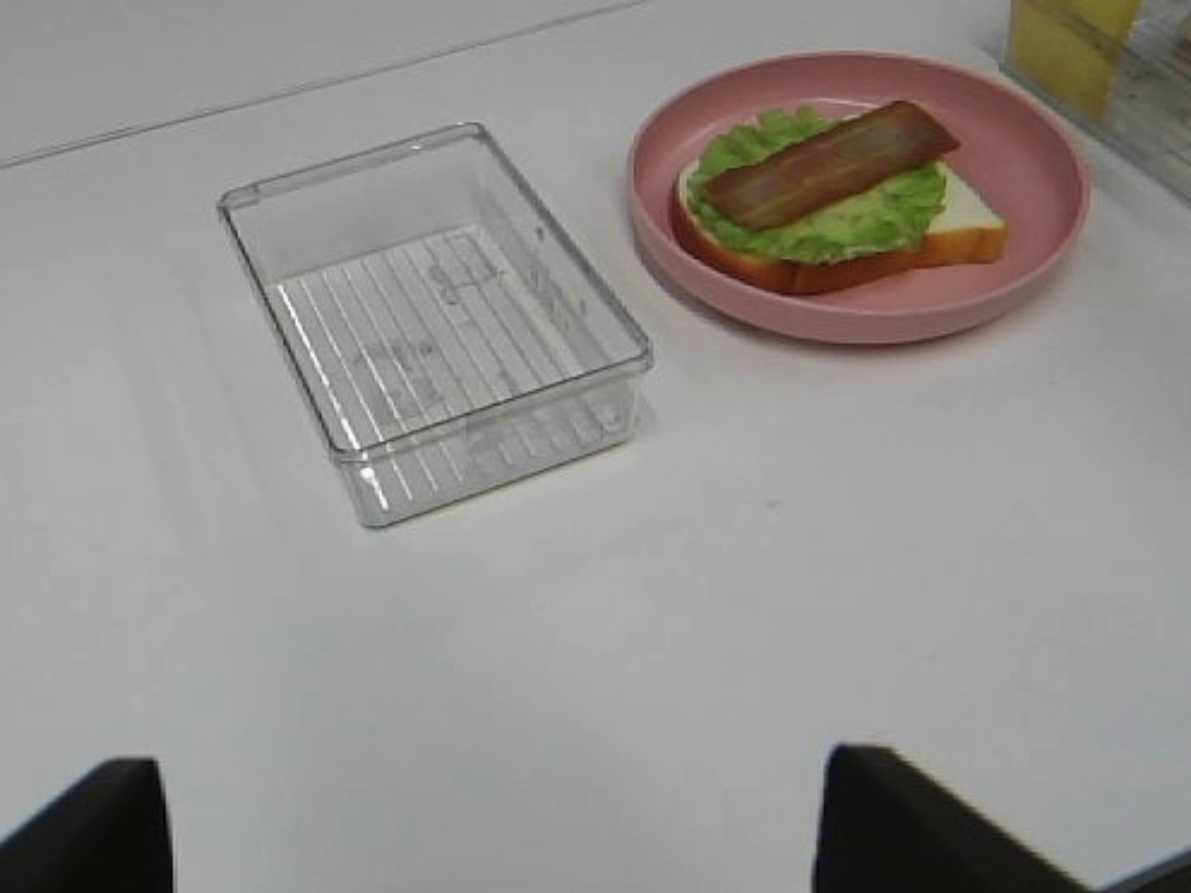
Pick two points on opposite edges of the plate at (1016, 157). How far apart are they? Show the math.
Physical size ~ 20.4 cm
Opposite edges: (630, 198), (1088, 198)
Size in pixels = 1088 - 630 = 458 px
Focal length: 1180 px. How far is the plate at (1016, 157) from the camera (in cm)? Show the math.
Distance = focal length * physical size / size in pixels = 1180 * 20.4 / 458 = 52.6 cm
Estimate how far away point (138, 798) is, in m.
0.108
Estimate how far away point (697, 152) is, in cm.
61.1
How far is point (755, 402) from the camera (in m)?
0.507
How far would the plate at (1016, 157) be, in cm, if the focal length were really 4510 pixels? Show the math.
Distance = focal length * physical size / size in pixels = 4510 * 20.4 / 458 = 200.9 cm
